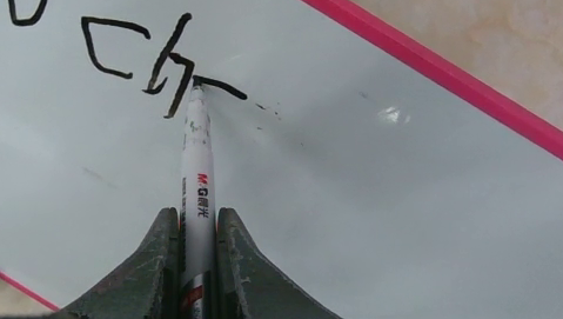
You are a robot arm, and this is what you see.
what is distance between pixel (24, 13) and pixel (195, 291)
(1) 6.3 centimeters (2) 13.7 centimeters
(2)
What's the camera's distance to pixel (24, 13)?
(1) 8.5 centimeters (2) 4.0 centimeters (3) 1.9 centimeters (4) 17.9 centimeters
(4)
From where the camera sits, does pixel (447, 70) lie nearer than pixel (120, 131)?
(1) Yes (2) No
(1)
